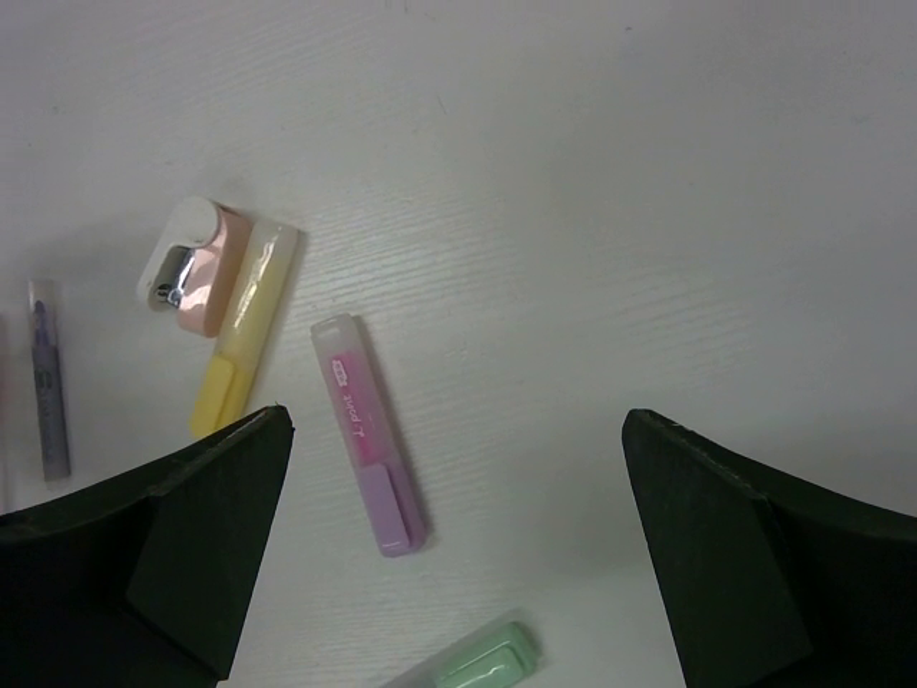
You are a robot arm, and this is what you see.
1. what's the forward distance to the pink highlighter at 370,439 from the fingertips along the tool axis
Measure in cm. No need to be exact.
Approximately 6 centimetres.
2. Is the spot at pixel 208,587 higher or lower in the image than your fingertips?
Lower.
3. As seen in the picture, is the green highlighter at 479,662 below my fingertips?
Yes.
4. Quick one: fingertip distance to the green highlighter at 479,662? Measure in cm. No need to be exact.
Approximately 16 centimetres.
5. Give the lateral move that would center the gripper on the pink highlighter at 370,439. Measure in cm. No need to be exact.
Left by 4 centimetres.
